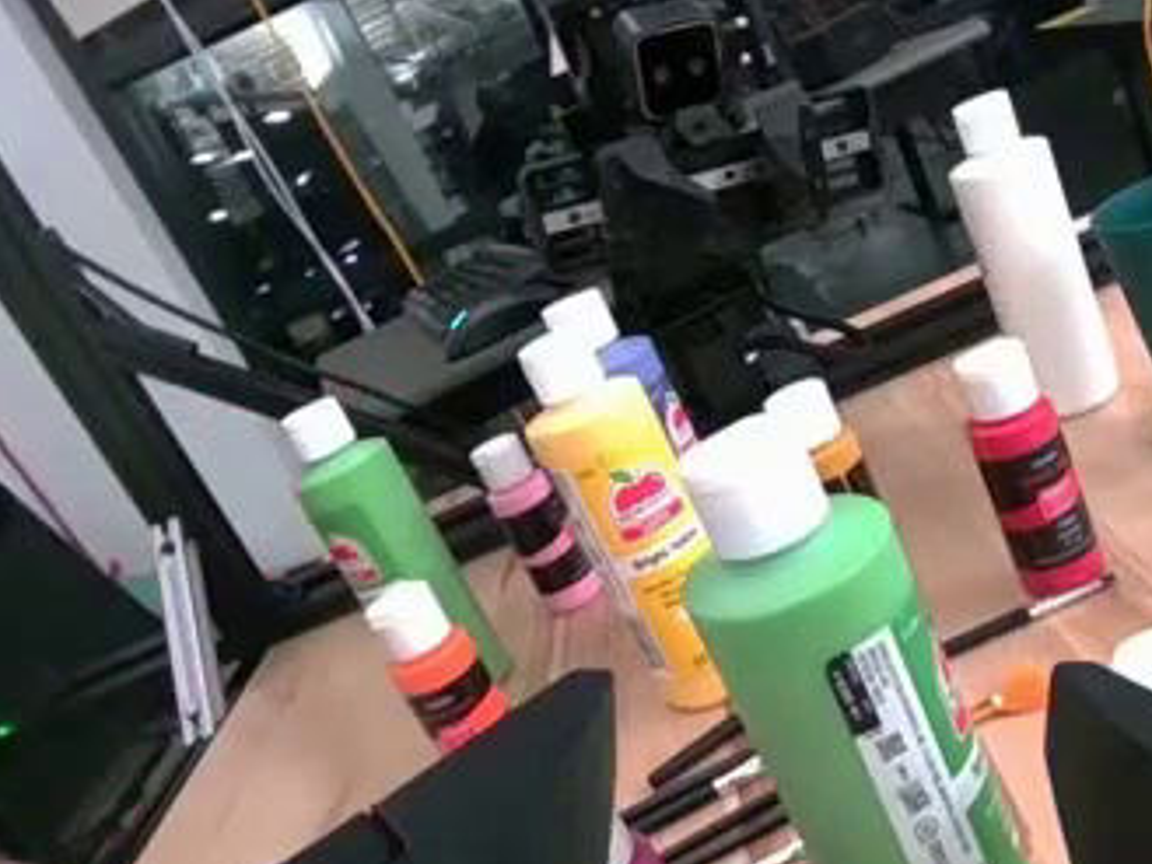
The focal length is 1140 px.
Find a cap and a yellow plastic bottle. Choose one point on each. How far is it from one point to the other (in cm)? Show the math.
Cap: pixel (747, 473), depth ~ 23.0 cm
Yellow plastic bottle: pixel (600, 445), depth ~ 42.9 cm
Difference in the image plane ~ 5.8 cm
Depth difference = 42.9 - 23.0 = 19.9 cm
Total distance = sqrt(difference in the image plane**2 + depth difference**2) = sqrt(5.8**2 + 19.9**2) = 20.7 cm
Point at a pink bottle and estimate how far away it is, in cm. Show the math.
Location: (561, 592)
Edge pixels: (490, 439), (581, 604)
Span in pixels = sqrt((581 - 490)**2 + (604 - 439)**2) = 188 px
True span ~ 10.2 cm
Distance from the camera = focal length * true span / span in pixels = 1140 * 10.2 / 188 = 61.9 cm
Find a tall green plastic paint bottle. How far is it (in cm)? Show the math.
Location: (810, 617)
Edge pixels: (774, 777), (950, 690)
Span in pixels = sqrt((950 - 774)**2 + (777 - 690)**2) = 196 px
True span ~ 4.3 cm
Distance from the camera = focal length * true span / span in pixels = 1140 * 4.3 / 196 = 25.0 cm
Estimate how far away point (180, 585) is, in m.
0.721
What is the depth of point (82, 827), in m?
0.624
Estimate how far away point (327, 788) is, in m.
0.549
